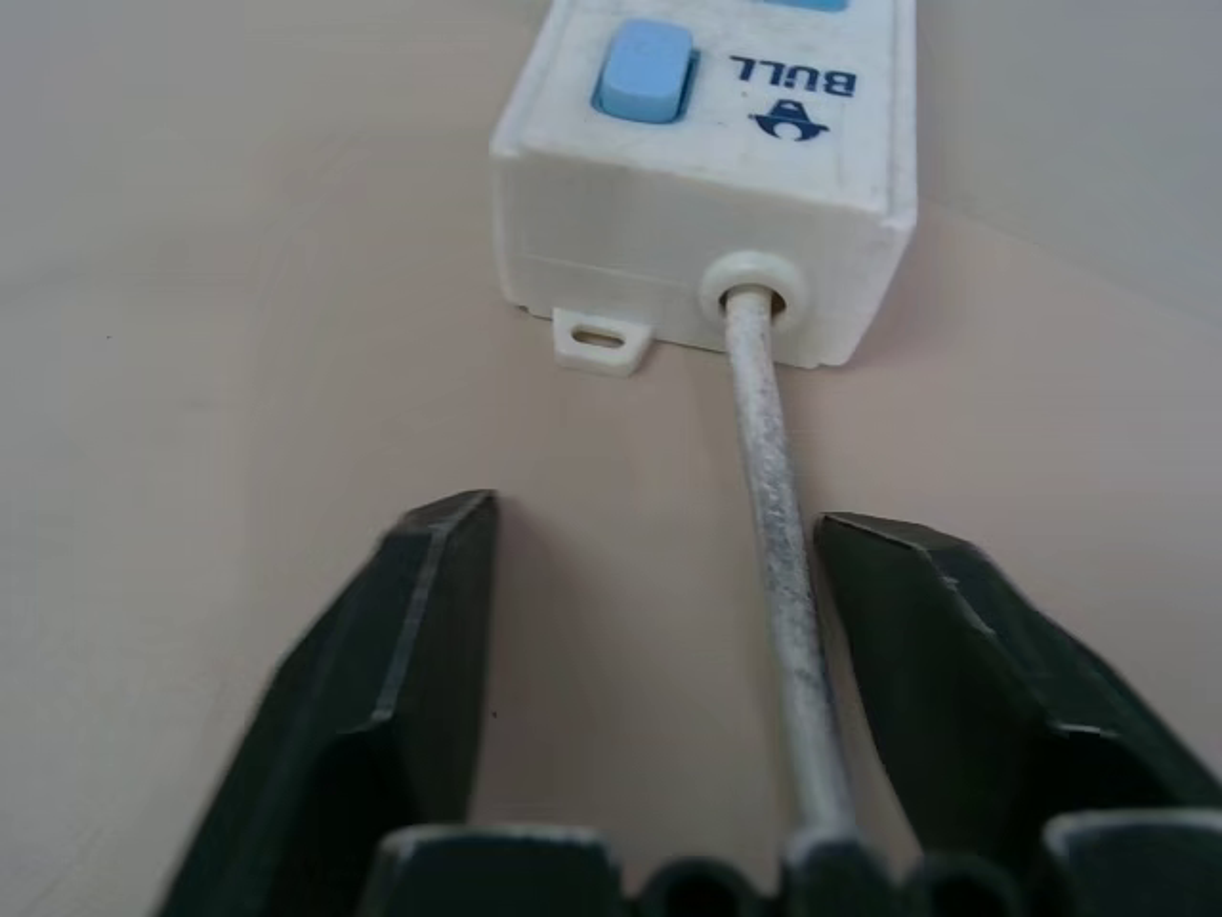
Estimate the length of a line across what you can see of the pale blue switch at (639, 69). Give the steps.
Actual span ~ 1.2 cm
Edges: (606, 62), (686, 79)
Apparent span = sqrt((686 - 606)**2 + (79 - 62)**2) = 82 px
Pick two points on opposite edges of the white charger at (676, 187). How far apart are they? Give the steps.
Actual span ~ 6.0 cm
Edges: (495, 187), (915, 187)
Apparent span = 915 - 495 = 420 px
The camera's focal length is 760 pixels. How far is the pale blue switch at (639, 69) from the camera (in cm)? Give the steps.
Depth = focal length * actual span / apparent span = 760 * 1.2 / 82 = 11.1 cm
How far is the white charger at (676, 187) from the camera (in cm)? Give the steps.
Depth = focal length * actual span / apparent span = 760 * 6.0 / 420 = 10.9 cm
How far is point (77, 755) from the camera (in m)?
0.092
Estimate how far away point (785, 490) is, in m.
0.099
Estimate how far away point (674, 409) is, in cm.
12.4
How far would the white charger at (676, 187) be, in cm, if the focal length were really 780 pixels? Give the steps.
Depth = focal length * actual span / apparent span = 780 * 6.0 / 420 = 11.1 cm
